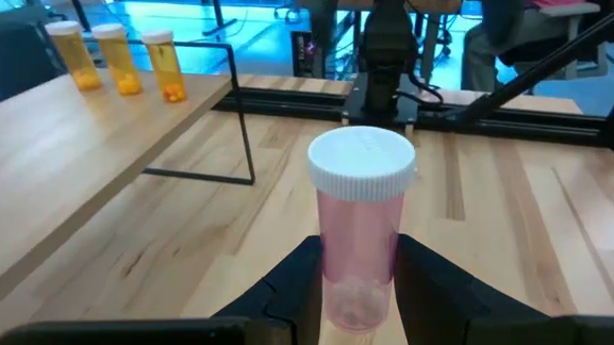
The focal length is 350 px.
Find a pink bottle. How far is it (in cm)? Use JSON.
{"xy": [361, 157], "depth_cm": 8.8}
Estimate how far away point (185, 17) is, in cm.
421.8
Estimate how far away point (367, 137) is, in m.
0.096
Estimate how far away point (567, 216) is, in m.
0.413
